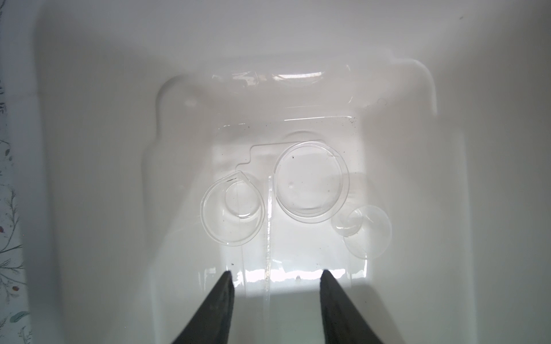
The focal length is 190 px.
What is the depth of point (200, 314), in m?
0.068
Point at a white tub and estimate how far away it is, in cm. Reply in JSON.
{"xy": [452, 142], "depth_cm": 13.1}
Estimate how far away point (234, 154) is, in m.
0.243
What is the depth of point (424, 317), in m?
0.165
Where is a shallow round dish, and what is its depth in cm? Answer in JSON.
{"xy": [310, 176], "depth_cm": 24.6}
